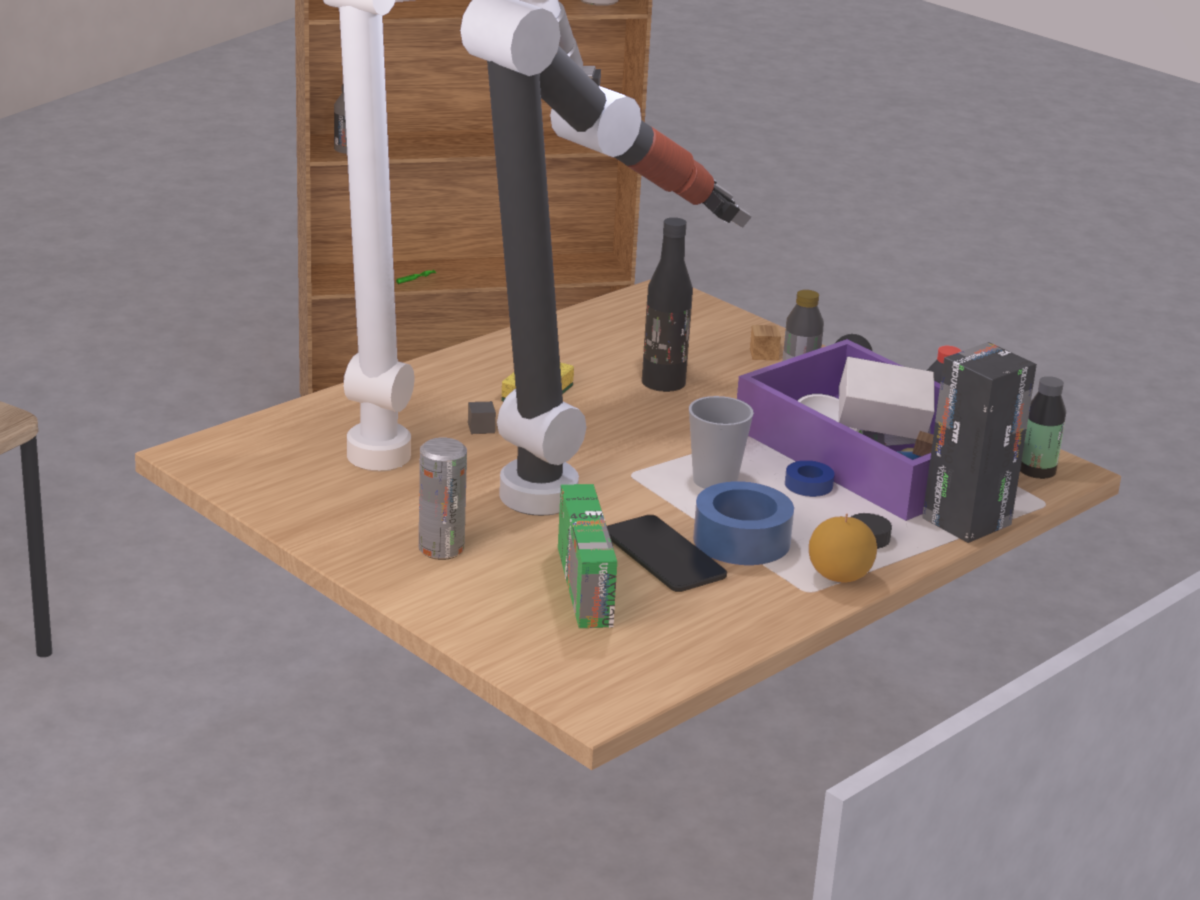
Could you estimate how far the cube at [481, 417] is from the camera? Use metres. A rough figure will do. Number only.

2.8

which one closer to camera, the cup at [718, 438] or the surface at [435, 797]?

cup at [718, 438]

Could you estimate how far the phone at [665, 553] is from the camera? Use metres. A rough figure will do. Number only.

2.5

